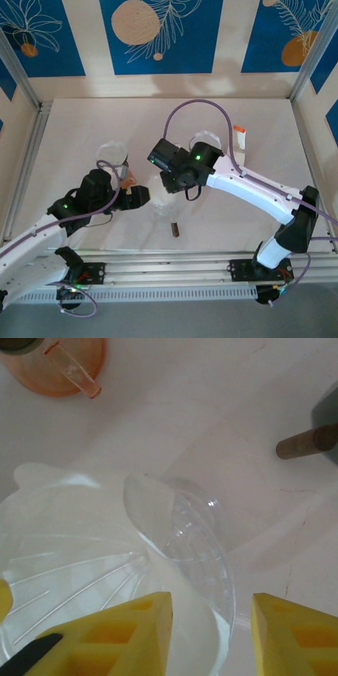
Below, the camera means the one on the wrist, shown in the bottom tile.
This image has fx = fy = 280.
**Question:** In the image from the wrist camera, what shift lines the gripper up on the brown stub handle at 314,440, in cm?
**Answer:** Translate 7.4cm to the right and 2.6cm up.

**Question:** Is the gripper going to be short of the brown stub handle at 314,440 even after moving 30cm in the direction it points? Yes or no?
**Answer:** no

